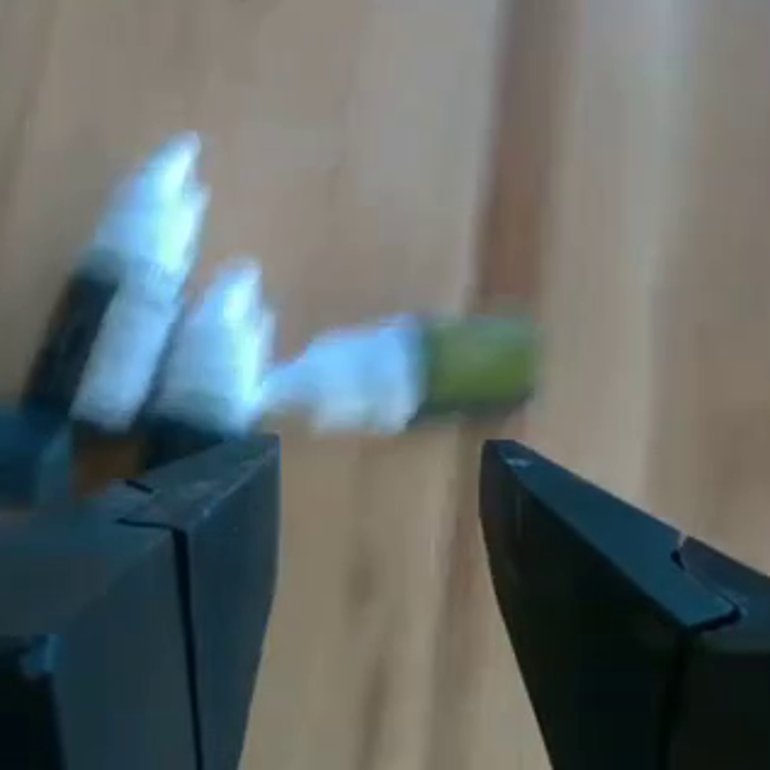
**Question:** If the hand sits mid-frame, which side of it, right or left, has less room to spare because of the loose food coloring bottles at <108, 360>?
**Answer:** left

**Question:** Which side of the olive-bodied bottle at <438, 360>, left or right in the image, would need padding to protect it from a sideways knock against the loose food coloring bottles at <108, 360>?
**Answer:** left

